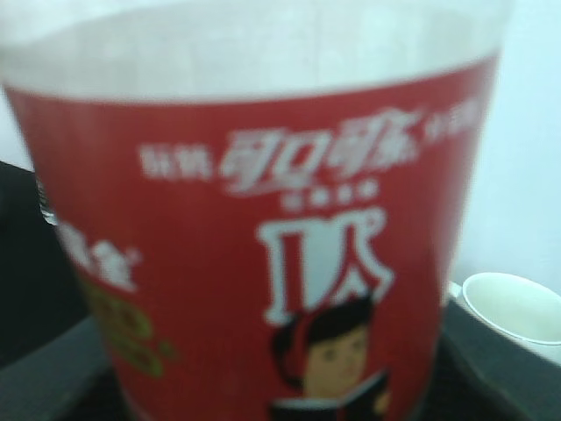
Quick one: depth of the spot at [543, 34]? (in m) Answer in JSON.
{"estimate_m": 0.428}
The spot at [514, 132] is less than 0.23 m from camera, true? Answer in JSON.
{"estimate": false}
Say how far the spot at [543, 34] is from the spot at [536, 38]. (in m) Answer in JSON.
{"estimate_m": 0.007}
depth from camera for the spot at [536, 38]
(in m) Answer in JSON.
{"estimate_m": 0.431}
